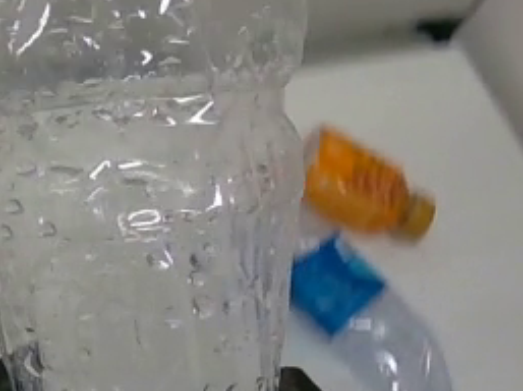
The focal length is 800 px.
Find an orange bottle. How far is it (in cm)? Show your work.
Pixel: (359, 188)
Edge pixels: (344, 225), (384, 159)
Apparent span = √((384 - 344)² + (225 - 159)²) = 77 px
Physical span ≈ 6.2 cm
Distance from the camera = focal length × physical span / apparent span = 800 × 6.2 / 77 = 64.4 cm
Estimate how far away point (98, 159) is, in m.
0.123
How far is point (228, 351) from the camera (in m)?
0.127
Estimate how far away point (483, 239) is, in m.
0.718
